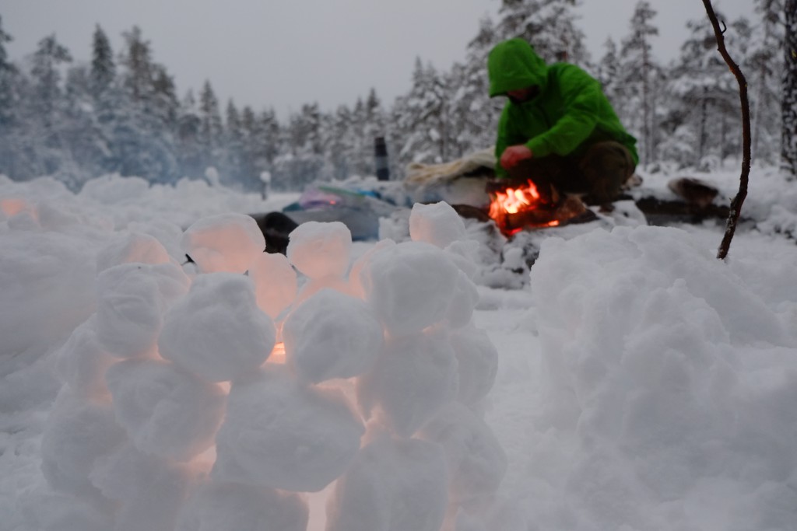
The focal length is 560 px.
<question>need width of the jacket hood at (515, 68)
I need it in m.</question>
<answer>The jacket hood at (515, 68): about 0.274 m.</answer>
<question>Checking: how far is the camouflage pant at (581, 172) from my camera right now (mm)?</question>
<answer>Maybe 3111 mm.</answer>
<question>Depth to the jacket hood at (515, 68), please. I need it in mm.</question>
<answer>About 2982 mm from the camera.</answer>
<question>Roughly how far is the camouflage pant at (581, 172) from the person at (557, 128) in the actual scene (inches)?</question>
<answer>About 15.5 in, straight-line.</answer>
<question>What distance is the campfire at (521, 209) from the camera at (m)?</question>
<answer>2.897 m or so.</answer>
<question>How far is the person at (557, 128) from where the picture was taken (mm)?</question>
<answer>It's roughly 2833 mm from the lens.</answer>
